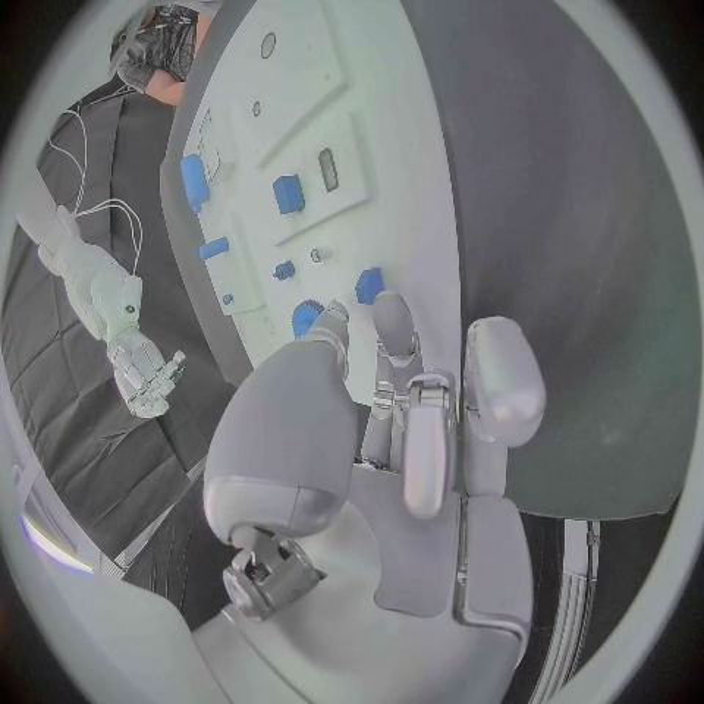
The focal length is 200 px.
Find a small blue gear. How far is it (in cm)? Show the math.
Pixel: (307, 314)
Edge pixels: (293, 331), (315, 301)
Size in the image = √((315 - 293)² + (331 - 301)²) = 37 px
Real size ≈ 3.8 cm
Distance from the camera = focal length × real size / size in the image = 200 × 3.8 / 37 = 20.5 cm
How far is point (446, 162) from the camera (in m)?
0.09
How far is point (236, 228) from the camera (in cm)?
20.2
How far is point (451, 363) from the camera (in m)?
0.14
